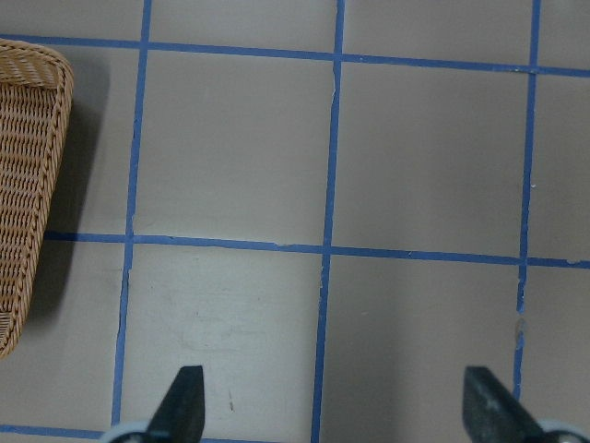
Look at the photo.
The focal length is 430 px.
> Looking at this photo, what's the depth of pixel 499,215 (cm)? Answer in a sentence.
The z-distance from the camera to pixel 499,215 is 52.4cm.
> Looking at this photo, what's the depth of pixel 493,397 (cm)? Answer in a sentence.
The z-distance from the camera to pixel 493,397 is 12.3cm.
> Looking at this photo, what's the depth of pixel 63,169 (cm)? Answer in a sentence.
The z-distance from the camera to pixel 63,169 is 52.1cm.
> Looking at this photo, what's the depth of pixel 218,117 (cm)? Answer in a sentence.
The z-distance from the camera to pixel 218,117 is 52.5cm.
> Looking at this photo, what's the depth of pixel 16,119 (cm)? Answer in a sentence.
The z-distance from the camera to pixel 16,119 is 50.8cm.
